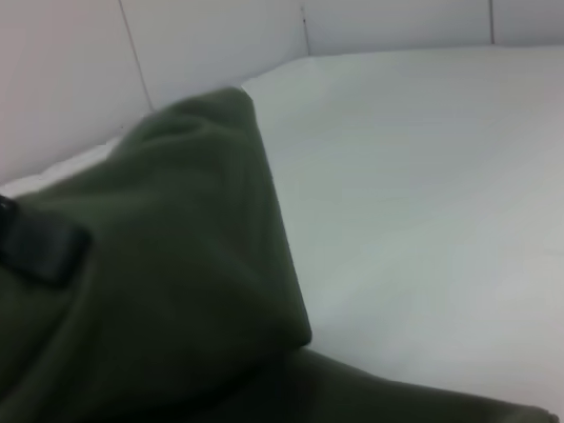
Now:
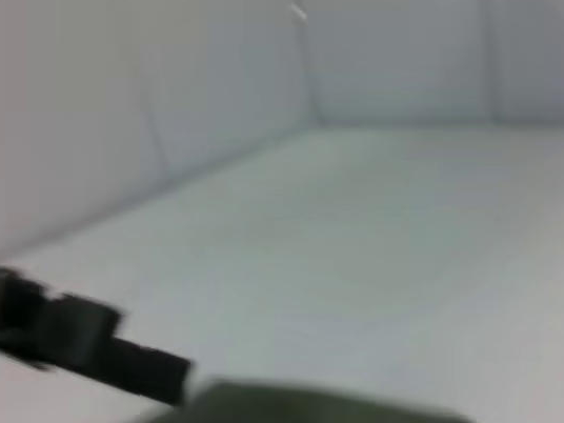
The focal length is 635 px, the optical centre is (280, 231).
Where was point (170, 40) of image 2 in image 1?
out of view
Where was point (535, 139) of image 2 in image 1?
[528, 55]
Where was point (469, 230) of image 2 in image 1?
[462, 147]
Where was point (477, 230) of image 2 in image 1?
[470, 147]
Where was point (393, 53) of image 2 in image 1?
out of view
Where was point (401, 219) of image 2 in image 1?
[391, 139]
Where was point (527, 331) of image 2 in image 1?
[522, 242]
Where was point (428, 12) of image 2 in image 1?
out of view
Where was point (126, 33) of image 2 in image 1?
out of view
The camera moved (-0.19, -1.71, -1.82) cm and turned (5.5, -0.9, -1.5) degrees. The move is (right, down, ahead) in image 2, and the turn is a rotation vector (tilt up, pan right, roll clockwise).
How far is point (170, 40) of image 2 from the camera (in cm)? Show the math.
In image 1: out of view, so can't triangulate
Depth by eye ≈ 106.0 cm
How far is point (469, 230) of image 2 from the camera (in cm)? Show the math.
In image 1: (462, 147)
Lens distortion: small
With the camera's turn undone = (462, 147) rotated by (-5.5, 0.9, 1.5) degrees = (473, 213)
Shift in y = 213 − 230 = -17 px
Pixels from centre = 213 − 231 = -18 px
Depth = (focal length × move down − pixels from centre × move ahead) ÷ shift = (635 × (-1.71) − (-18) × (-1.82)) ÷ (-17) = (-1085.85 − 32.76) ÷ (-17) = -1118.61 ÷ (-17) = 65.8 cm
